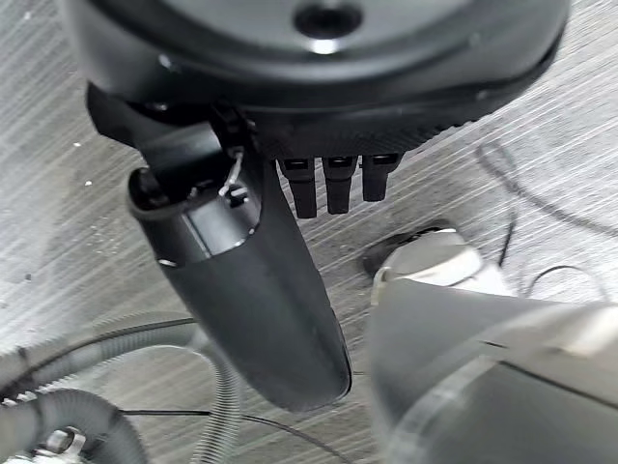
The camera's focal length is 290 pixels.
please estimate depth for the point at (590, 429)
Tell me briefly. Maybe 3.6 inches.
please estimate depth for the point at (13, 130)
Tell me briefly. Maybe 32.1 inches.
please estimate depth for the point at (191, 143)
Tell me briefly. Maybe 2.2 inches.
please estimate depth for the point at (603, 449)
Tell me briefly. Maybe 3.3 inches.
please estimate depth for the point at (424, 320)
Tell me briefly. Maybe 8.5 inches.
